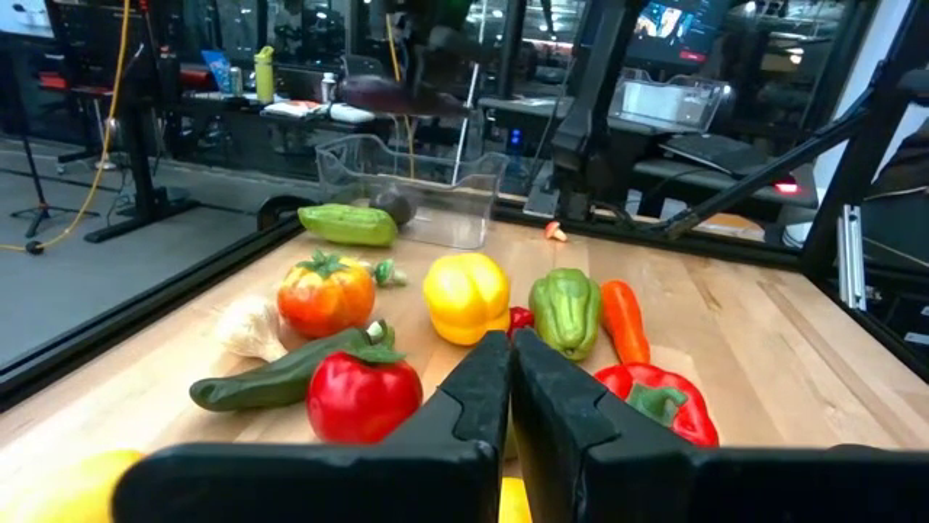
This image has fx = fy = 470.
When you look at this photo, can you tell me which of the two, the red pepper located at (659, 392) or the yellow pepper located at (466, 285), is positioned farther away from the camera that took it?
yellow pepper

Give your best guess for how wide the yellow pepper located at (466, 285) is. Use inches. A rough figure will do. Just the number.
3

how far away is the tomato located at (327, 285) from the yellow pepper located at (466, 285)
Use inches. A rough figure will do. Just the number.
5

